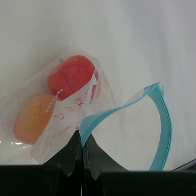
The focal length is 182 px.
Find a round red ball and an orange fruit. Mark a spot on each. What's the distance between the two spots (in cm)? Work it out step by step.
Round red ball: at (72, 76), depth ≈ 22.0 cm
Orange fruit: at (36, 118), depth ≈ 21.1 cm
Gap across the image ≈ 6.5 cm
Depth gap = 22.0 − 21.1 = 0.9 cm
Total distance = √(gap across the image² + depth gap²) = √(6.5² + 0.9²) = 6.6 cm
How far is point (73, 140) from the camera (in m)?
0.12
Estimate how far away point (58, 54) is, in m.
0.27
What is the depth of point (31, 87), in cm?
24.5
